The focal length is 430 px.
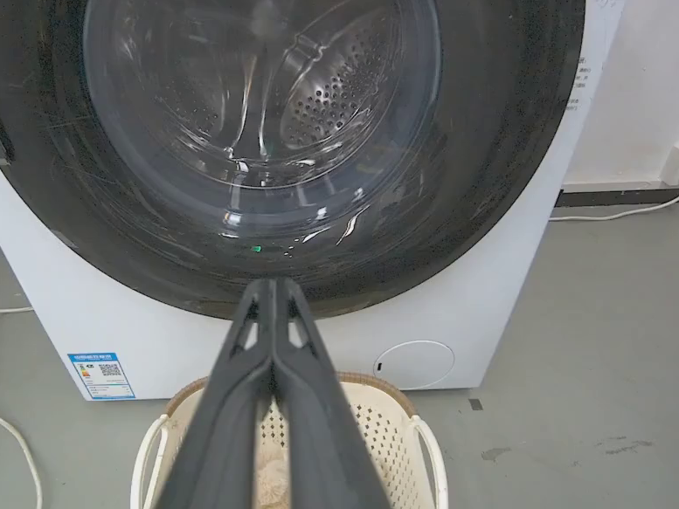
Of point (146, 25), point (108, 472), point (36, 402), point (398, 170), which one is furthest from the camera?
point (36, 402)

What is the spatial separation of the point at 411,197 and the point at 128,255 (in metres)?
0.29

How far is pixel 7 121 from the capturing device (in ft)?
1.08

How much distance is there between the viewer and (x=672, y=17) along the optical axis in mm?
908

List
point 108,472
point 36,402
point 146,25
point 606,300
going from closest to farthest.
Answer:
point 146,25
point 108,472
point 36,402
point 606,300

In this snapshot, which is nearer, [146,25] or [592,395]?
[146,25]

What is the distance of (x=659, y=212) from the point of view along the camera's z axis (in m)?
1.15

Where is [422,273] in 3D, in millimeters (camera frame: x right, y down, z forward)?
(83, 21, 453)

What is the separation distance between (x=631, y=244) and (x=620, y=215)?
120 millimetres

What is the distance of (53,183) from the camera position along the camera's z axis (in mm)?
364

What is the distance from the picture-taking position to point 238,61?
386mm

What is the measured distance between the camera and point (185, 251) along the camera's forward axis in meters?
0.42

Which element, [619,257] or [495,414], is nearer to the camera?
[495,414]

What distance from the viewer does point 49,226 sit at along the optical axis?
1.278 ft

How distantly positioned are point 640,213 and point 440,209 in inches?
38.37

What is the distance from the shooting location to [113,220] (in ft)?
1.29

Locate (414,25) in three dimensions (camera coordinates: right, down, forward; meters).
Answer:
(0.062, -0.194, 0.375)

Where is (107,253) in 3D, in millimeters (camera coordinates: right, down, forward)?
(-236, -1, 407)

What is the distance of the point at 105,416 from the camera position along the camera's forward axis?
0.62m

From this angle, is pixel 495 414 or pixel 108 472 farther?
pixel 495 414

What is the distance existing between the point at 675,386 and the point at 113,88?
902 mm

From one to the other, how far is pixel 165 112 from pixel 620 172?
1106 mm

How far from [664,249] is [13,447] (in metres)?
1.33
